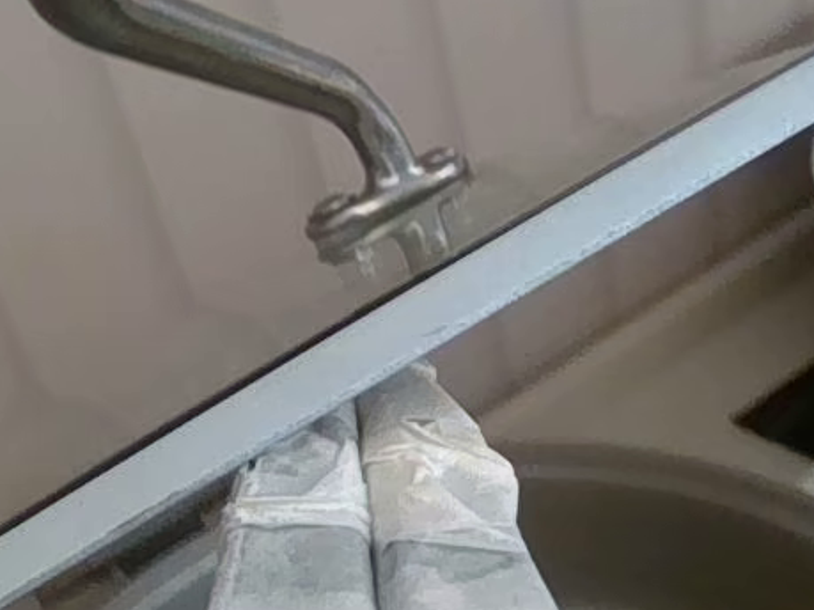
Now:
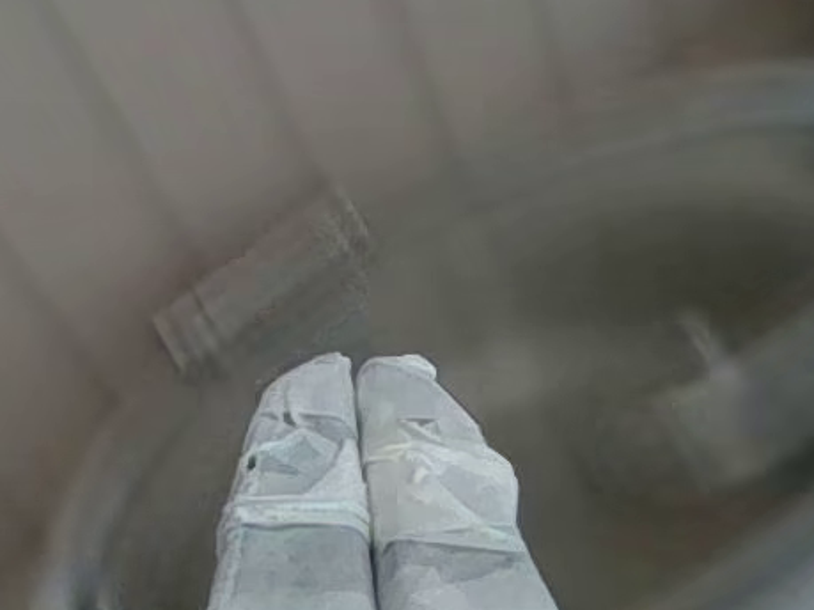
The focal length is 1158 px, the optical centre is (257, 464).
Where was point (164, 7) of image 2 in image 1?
[58, 167]
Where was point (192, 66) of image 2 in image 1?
[84, 236]
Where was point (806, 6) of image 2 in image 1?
[742, 258]
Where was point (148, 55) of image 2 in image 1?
[34, 217]
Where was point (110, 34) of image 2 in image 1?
out of view
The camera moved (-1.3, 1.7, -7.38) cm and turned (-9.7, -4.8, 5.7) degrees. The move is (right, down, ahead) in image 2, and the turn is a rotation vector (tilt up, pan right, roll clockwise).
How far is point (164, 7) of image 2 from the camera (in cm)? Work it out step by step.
In image 1: (58, 167)
Lens distortion: small
Without the rotation = (58, 167) rotated by (9.7, 4.8, -5.7) degrees = (108, -30)
Shift in x = 108 - 164 = -56 px
Pixels from centre = 108 - 257 = -149 px
Depth = (focal length · move right - pixels from centre · move ahead) / shift = (1158 · (-1.3) - (-149) · (-7.38)) / (-56) = (-1505.4 - 1099.62) / (-56) = -2605.02 / (-56) = 46.5 cm
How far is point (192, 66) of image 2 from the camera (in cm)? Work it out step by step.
In image 1: (84, 236)
Lens distortion: small
Without the rotation = (84, 236) rotated by (9.7, 4.8, -5.7) degrees = (144, 42)
Shift in x = 144 - 192 = -48 px
Pixels from centre = 144 - 257 = -113 px
Depth = (focal length · move right - pixels from centre · move ahead) / shift = (1158 · (-1.3) - (-113) · (-7.38)) / (-48) = (-1505.4 - 833.94) / (-48) = -2339.34 / (-48) = 48.7 cm
